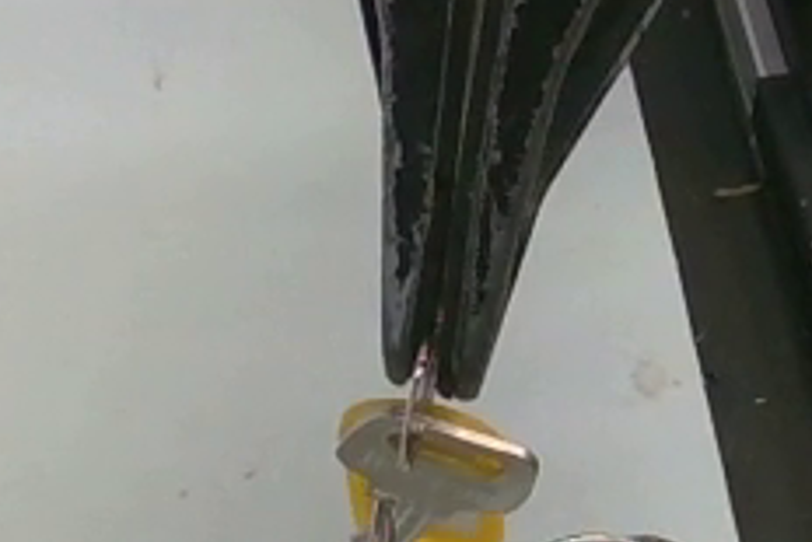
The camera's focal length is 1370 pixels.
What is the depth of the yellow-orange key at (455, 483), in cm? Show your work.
Actual size ≈ 2.0 cm
Opposite edges: (350, 474), (531, 491)
Size in pixels = √((531 − 350)² + (491 − 474)²) = 182 px
Depth = focal length × actual size / size in pixels = 1370 × 2.0 / 182 = 15.1 cm
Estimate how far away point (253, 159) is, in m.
0.460
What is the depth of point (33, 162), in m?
0.465
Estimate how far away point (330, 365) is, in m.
0.416
